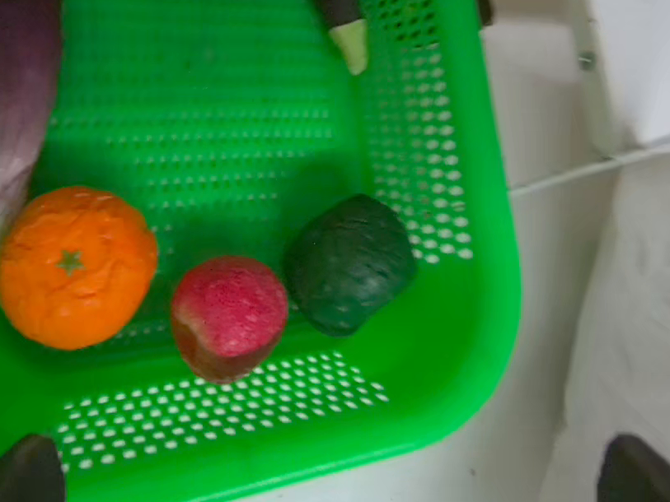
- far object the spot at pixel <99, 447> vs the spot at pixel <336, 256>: spot at pixel <336, 256>
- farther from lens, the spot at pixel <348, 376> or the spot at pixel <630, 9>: spot at pixel <348, 376>
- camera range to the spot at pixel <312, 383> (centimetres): 27.1
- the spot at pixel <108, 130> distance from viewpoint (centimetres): 28.6
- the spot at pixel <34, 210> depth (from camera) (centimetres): 23.1
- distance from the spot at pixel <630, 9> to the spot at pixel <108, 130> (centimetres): 25.2
